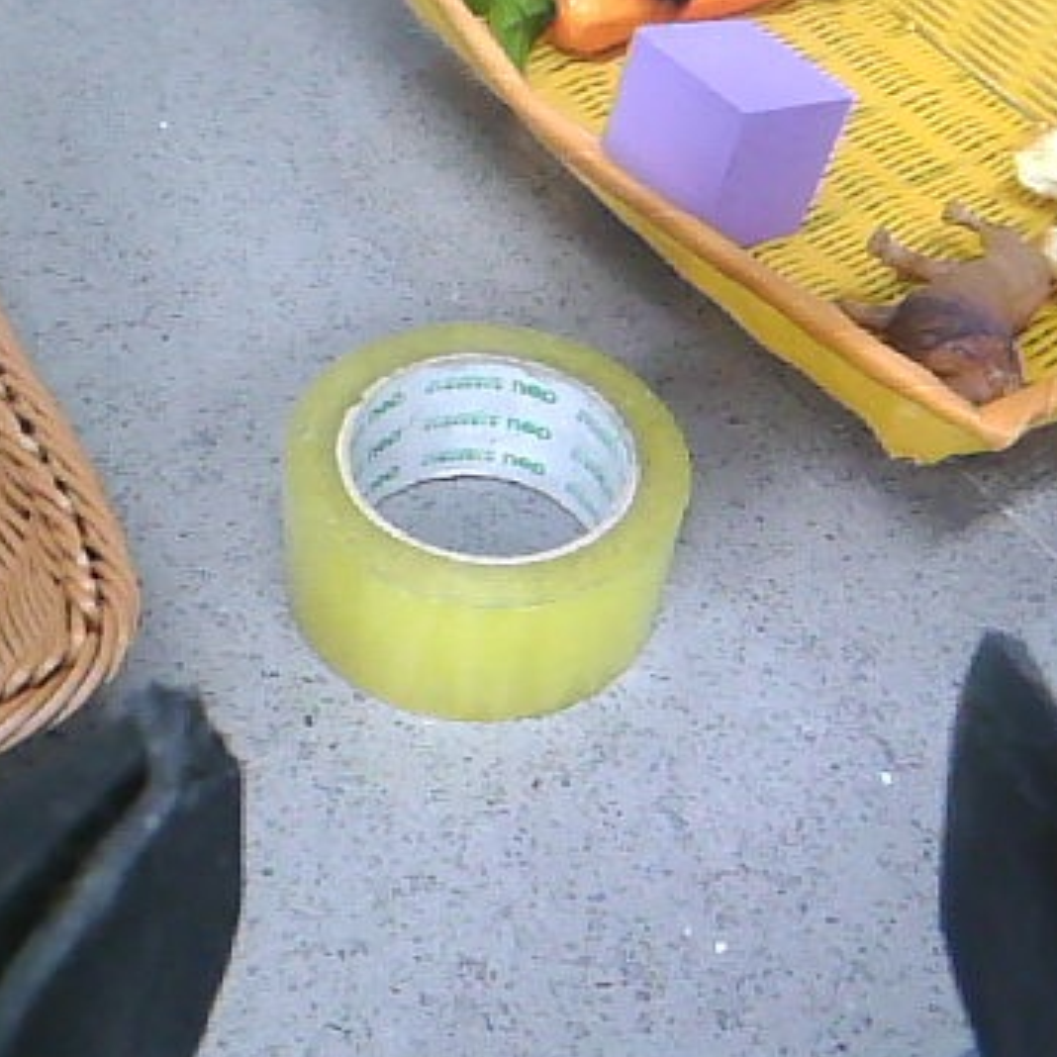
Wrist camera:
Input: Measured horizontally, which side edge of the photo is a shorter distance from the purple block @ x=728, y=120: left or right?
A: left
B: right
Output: B
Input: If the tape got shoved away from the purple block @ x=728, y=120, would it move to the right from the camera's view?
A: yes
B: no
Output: B
